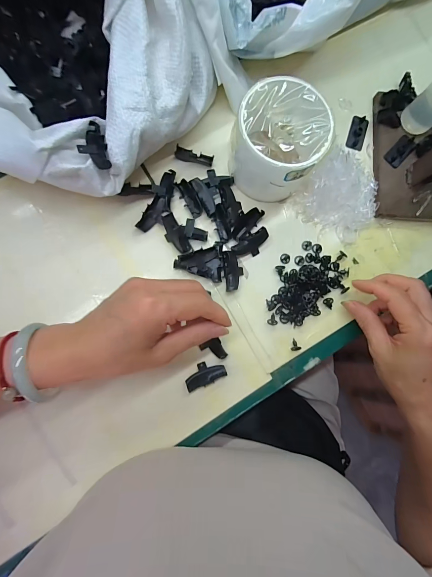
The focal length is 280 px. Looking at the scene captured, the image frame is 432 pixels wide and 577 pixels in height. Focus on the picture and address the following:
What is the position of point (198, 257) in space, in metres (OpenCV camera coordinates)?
(-0.018, -0.032, 0.294)

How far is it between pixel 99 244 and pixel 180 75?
0.570 ft

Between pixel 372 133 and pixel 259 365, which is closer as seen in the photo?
pixel 259 365

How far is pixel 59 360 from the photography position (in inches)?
7.63

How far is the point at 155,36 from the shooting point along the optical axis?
0.243 m

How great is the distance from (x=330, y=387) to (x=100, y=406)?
34.0 centimetres

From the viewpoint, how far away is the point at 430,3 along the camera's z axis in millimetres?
362

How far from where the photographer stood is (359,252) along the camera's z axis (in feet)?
1.042

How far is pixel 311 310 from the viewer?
0.302 metres

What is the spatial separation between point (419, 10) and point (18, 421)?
2.167 ft

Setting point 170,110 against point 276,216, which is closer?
point 170,110

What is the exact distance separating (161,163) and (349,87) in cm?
24.6

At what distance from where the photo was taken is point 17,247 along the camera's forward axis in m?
0.288

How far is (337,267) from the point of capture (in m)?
0.311

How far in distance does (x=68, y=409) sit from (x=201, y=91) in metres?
0.332

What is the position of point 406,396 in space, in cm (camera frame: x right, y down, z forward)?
(16.9, 9.5, 25.3)

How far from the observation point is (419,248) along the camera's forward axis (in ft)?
1.054

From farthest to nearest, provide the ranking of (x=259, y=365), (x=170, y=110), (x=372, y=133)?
1. (x=372, y=133)
2. (x=259, y=365)
3. (x=170, y=110)

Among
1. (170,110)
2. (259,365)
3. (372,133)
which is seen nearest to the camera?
(170,110)

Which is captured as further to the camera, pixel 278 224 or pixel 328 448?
pixel 328 448

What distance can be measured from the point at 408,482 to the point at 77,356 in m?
0.344

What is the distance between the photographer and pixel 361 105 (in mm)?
336

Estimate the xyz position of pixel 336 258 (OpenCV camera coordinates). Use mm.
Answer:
(132, -33, 312)
